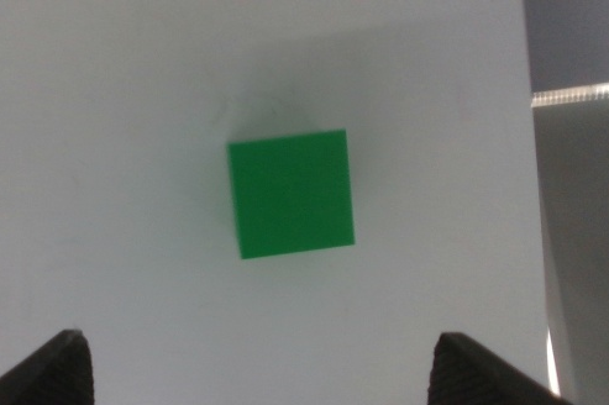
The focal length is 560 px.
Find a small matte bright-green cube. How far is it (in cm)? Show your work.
Location: (288, 171)
Opposite edges: (233, 201), (350, 187)
Size in pixels = sqrt((350 - 233)^2 + (201 - 187)^2) = 118 px
Real size ≈ 4.8 cm
Distance from the camera = focal length * real size / size in pixels = 560 * 4.8 / 118 = 22.8 cm
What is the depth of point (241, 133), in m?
0.27
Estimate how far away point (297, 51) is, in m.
0.27
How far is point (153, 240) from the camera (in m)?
0.28
